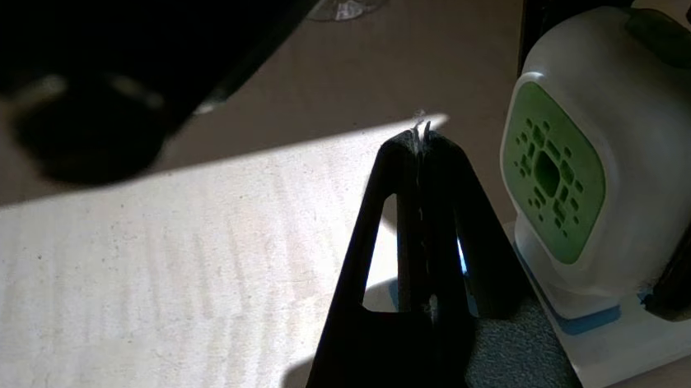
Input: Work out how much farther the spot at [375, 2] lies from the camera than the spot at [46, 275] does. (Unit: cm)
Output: 8.3 cm
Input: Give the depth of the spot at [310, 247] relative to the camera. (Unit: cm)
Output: 21.8 cm
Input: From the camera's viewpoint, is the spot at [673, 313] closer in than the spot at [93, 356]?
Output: yes
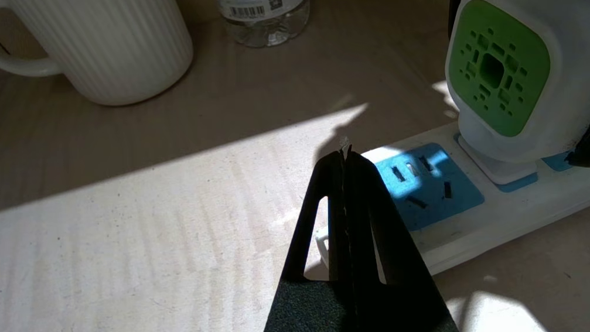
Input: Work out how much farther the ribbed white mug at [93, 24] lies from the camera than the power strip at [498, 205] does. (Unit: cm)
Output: 8.6 cm
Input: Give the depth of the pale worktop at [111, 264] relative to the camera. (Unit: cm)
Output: 20.1 cm
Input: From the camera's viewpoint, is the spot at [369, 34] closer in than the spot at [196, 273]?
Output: no
